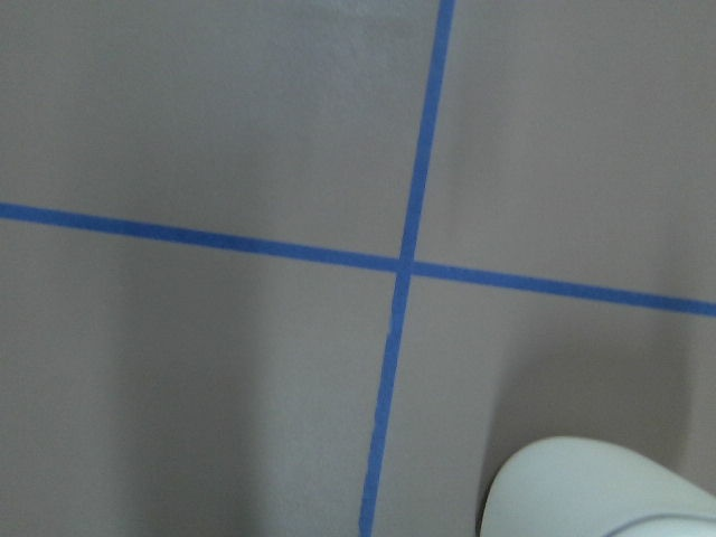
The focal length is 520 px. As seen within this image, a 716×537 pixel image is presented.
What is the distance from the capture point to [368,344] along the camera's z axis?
348 millimetres

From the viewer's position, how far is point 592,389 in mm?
360

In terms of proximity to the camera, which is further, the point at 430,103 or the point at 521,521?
the point at 430,103

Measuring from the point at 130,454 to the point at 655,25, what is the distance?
45.5 centimetres

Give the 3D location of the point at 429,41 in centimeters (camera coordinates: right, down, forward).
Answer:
(4.6, -14.8, 34.1)

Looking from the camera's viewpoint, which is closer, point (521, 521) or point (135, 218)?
point (521, 521)

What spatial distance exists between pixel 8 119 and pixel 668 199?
17.28 inches

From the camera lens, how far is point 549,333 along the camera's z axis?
356 millimetres

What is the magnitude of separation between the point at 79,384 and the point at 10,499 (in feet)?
0.29

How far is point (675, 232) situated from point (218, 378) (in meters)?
0.33

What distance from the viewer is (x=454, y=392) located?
0.35 metres

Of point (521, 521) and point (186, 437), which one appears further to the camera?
point (186, 437)

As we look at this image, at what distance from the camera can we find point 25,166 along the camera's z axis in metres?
0.33

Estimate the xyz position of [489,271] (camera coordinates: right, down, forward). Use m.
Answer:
(0.088, 0.003, 0.351)

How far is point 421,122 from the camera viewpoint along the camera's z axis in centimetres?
34.3

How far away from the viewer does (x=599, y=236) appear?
35.5 cm

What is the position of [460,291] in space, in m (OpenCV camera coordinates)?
(0.068, 0.017, 0.350)

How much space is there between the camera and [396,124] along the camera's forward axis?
13.45 inches

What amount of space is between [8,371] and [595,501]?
0.36m

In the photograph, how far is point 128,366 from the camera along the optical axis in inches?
13.27

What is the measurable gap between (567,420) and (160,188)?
0.32 m
